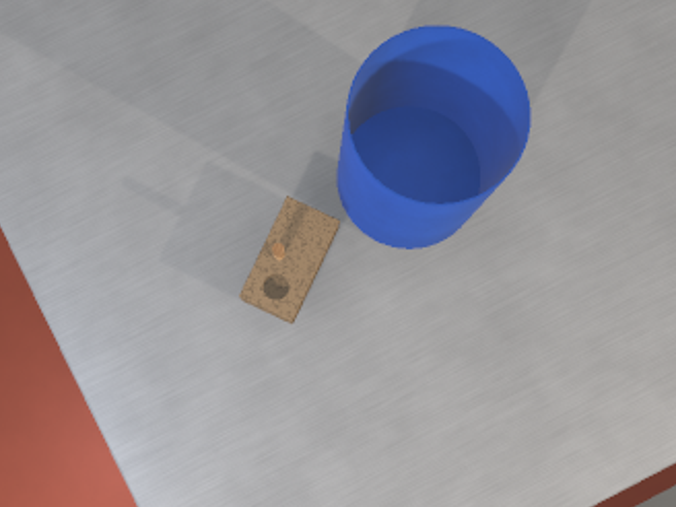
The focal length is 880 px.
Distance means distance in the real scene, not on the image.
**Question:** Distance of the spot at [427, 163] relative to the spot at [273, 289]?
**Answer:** around 6.1 inches

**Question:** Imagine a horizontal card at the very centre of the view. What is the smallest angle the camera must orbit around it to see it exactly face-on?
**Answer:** around 10 deg

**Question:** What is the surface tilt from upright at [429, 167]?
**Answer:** around 90 deg

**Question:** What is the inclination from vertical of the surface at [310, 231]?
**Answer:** around 90 deg

